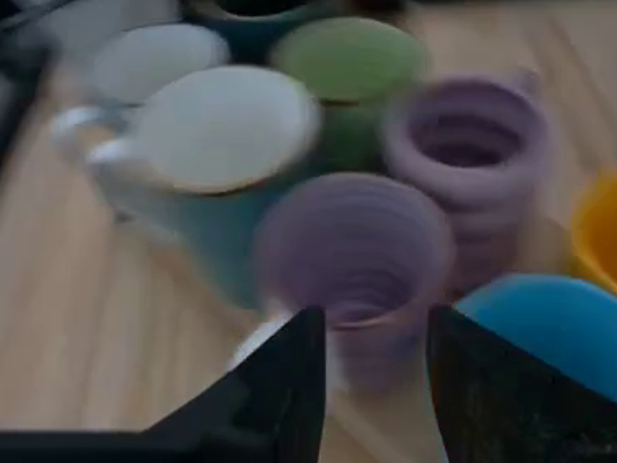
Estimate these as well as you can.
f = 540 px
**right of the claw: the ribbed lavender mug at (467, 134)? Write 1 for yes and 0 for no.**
1

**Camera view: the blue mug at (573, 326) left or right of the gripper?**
Right.

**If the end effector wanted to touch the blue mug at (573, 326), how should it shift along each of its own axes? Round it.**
Right: 0.09 metres / down: 0.06 metres / forward: 0.11 metres.

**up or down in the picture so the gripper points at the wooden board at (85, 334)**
Down.

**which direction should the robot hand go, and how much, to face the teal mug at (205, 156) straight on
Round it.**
Left: 0.07 metres / up: 0.01 metres.

